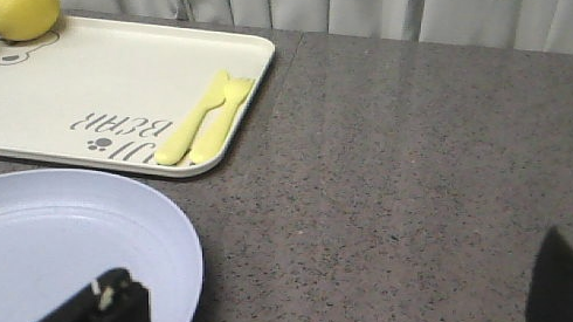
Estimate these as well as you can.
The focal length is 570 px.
Query: Tell me how far the end effector's fingertips are from the plate @ (x=36, y=233). Tell me briefly.
Result: The plate @ (x=36, y=233) is 33.8 centimetres away.
